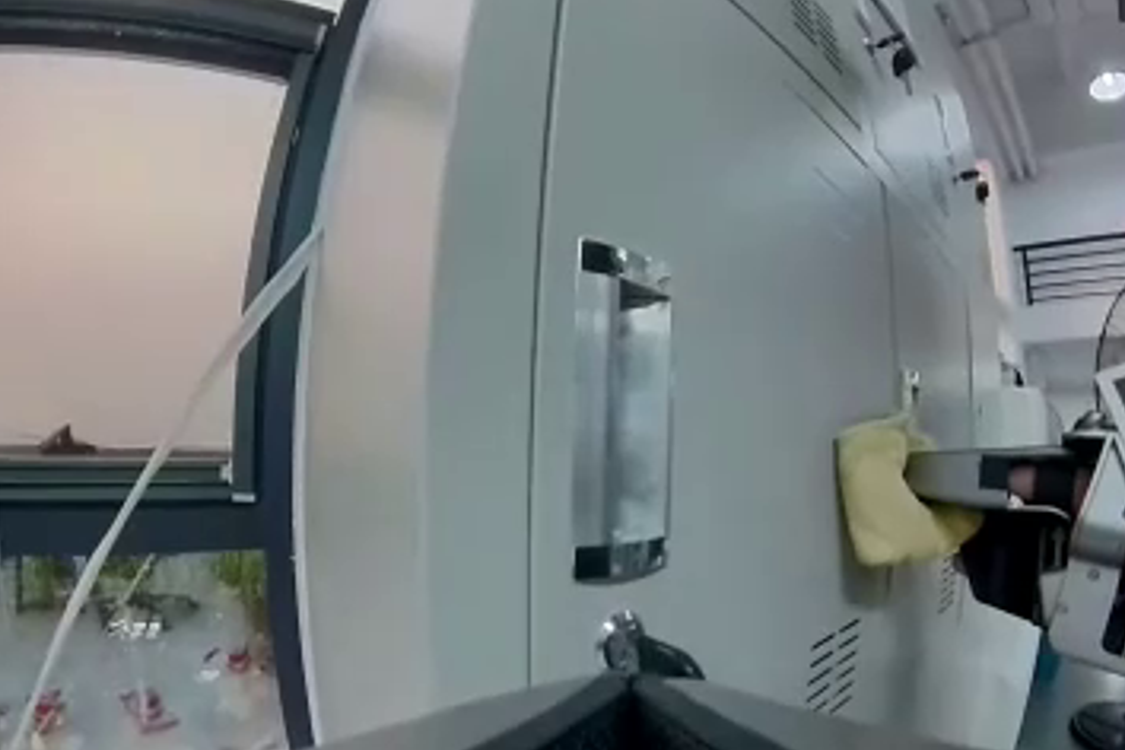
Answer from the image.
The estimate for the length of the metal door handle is 4.3 inches.
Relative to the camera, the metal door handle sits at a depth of 6.1 inches.
